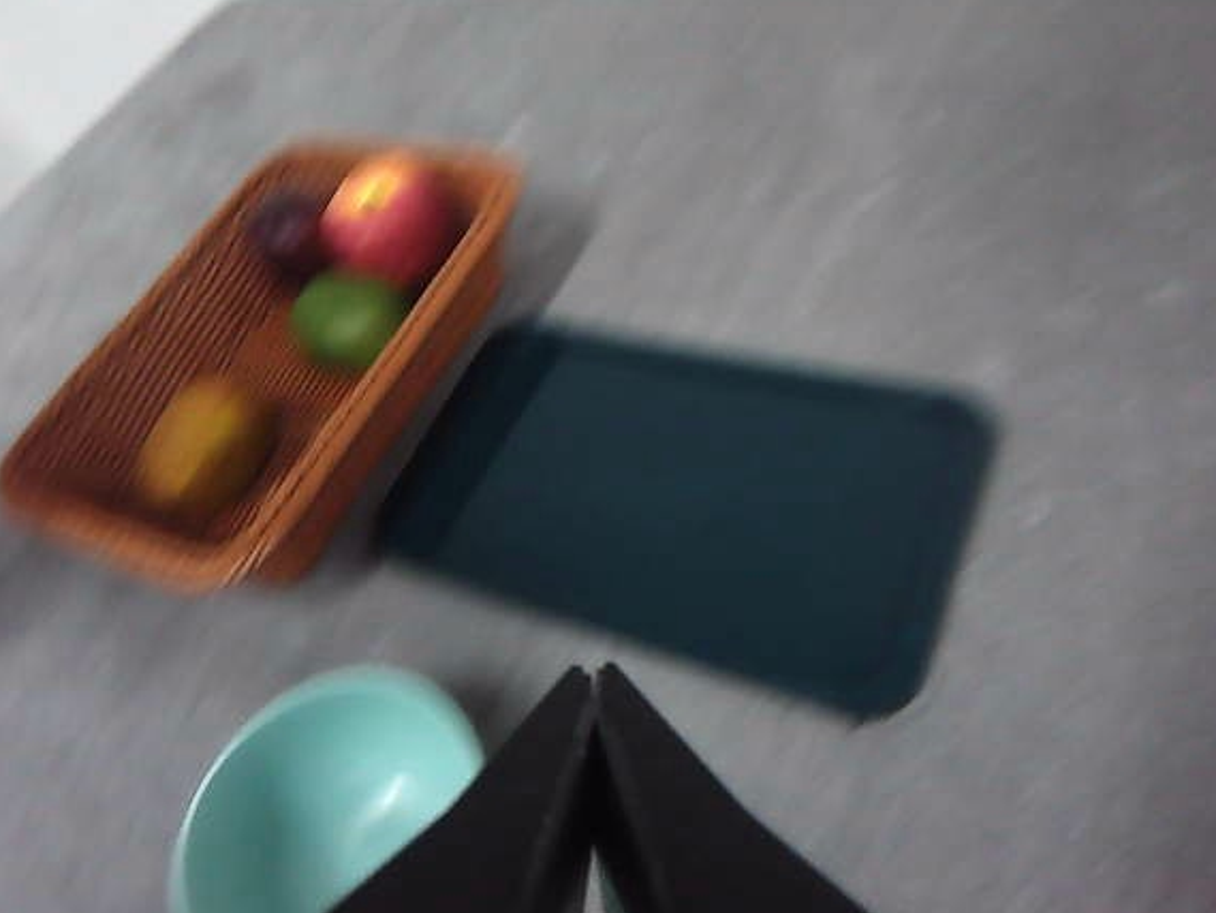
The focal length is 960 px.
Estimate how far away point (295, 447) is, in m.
0.528
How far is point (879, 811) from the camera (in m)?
0.351
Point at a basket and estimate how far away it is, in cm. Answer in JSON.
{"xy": [214, 313], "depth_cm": 57.7}
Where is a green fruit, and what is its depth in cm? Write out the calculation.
Pixel: (347, 317)
Endpoints: (316, 357), (371, 279)
Apparent size = √((371 − 316)² + (357 − 279)²) = 95 px
True size ≈ 5.2 cm
Distance = focal length × true size / apparent size = 960 × 5.2 / 95 = 52.5 cm
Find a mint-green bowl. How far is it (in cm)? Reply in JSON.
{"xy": [362, 755], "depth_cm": 40.0}
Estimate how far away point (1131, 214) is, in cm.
47.6
